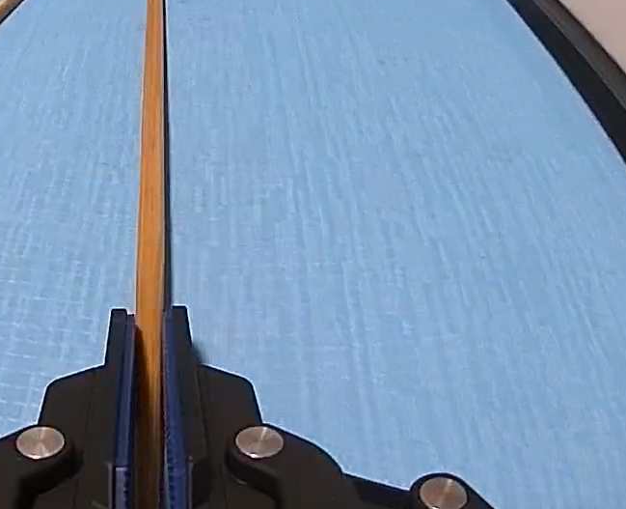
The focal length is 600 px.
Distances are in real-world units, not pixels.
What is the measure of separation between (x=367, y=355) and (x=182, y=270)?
50 mm

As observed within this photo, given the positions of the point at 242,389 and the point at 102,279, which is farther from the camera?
the point at 102,279

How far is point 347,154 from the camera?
176 millimetres

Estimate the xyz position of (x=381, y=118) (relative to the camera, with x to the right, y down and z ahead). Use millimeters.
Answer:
(23, -43, 188)

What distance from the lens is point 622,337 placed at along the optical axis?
0.467 feet

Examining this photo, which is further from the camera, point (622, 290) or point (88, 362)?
point (622, 290)

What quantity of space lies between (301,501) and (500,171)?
0.133m

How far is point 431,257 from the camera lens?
0.154 meters

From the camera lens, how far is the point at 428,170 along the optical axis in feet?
0.572

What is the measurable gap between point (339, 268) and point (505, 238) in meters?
0.050

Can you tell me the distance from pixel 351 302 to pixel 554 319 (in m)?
0.054

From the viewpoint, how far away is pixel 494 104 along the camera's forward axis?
20.0 centimetres

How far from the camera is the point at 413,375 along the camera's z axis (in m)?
0.132

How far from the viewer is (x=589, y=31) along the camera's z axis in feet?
0.671

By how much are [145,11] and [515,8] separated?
0.567 ft

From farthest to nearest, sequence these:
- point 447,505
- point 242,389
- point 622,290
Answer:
1. point 622,290
2. point 242,389
3. point 447,505

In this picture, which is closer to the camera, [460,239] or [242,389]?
[242,389]

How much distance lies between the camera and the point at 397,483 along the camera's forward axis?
0.379 feet

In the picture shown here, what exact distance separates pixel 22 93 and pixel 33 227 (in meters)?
0.067

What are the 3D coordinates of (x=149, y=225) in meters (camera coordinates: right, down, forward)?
(-0.042, -0.007, 0.148)

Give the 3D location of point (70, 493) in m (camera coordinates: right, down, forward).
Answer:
(-0.029, 0.032, 0.069)

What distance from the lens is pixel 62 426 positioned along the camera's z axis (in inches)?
3.18

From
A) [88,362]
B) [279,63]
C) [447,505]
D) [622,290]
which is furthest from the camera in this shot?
[279,63]
